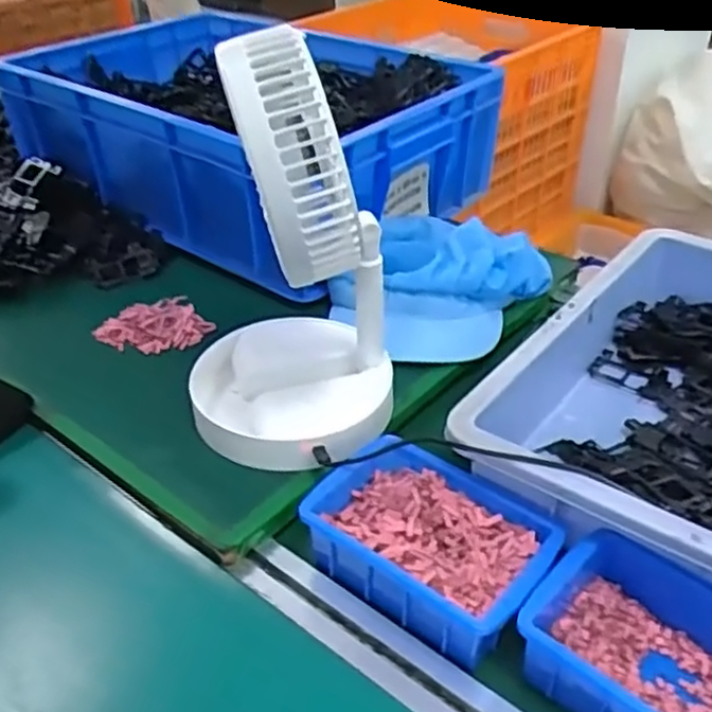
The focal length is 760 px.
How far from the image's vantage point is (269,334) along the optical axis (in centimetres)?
65.2

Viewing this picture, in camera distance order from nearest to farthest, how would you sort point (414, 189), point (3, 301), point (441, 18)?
point (3, 301), point (414, 189), point (441, 18)

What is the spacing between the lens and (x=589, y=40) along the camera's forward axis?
4.217 feet

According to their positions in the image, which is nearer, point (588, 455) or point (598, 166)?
point (588, 455)

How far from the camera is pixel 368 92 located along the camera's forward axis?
84.6cm

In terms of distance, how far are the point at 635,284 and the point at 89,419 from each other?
0.485 meters

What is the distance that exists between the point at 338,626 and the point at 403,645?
0.042 metres

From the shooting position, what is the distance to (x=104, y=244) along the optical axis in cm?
75.2

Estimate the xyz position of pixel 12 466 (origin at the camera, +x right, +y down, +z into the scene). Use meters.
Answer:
(-0.255, 0.082, 0.567)

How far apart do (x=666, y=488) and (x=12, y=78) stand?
0.708 meters

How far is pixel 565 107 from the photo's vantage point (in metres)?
1.327

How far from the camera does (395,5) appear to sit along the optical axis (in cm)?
153.6

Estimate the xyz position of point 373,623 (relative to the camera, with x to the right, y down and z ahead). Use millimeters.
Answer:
(11, 171, 488)

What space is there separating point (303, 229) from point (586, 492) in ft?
0.733

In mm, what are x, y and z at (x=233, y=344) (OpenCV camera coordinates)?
(-102, -9, 634)

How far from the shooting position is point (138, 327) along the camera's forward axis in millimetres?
673

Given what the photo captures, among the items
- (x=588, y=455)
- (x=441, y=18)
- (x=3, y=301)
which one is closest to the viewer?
(x=588, y=455)

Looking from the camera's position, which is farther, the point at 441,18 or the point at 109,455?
the point at 441,18

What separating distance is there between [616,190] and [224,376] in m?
1.131

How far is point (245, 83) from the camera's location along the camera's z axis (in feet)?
1.337

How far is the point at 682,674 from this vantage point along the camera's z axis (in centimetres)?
44.3

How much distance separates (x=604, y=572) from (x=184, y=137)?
1.677ft

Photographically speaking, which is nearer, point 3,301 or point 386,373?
point 386,373
